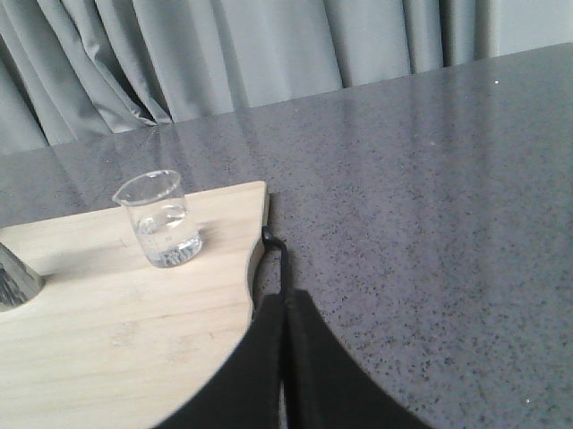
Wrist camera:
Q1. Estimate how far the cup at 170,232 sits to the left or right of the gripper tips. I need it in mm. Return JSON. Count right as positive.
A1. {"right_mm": -88}

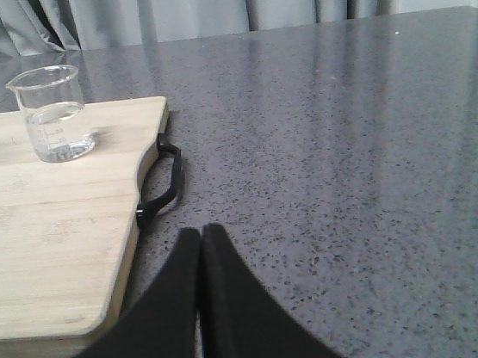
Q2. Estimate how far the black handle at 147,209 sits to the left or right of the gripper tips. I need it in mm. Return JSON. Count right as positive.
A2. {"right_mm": -34}

